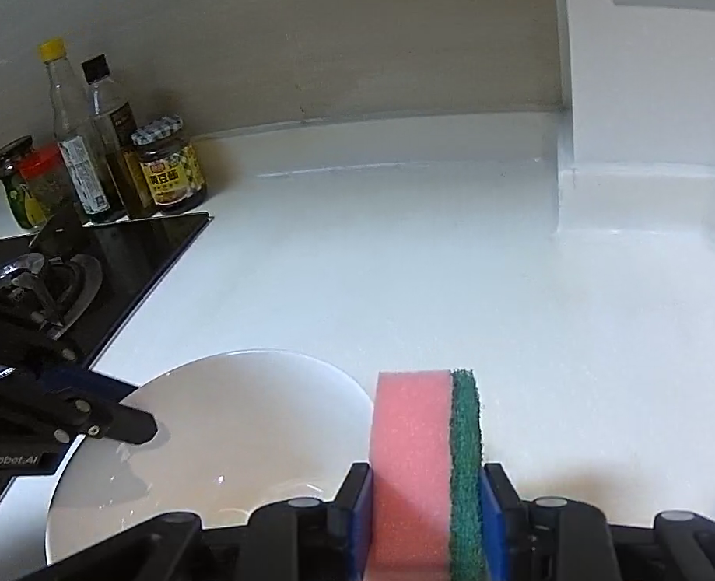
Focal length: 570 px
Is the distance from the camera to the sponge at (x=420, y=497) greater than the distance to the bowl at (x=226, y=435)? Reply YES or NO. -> NO
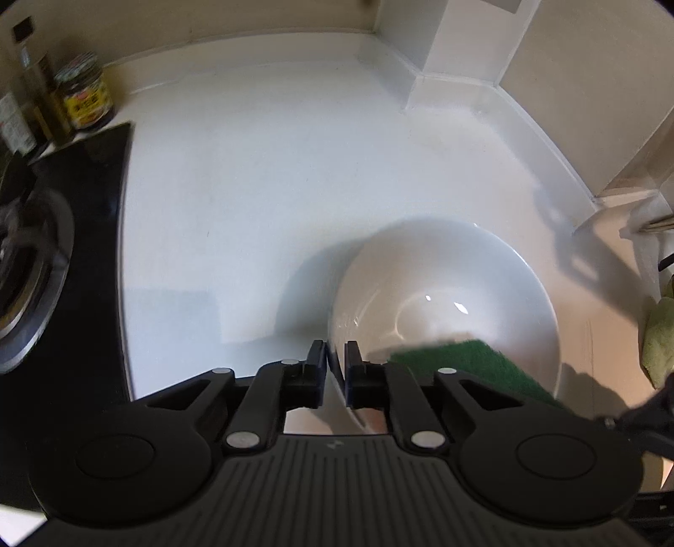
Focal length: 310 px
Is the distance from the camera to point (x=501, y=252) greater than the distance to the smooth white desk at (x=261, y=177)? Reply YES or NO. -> NO
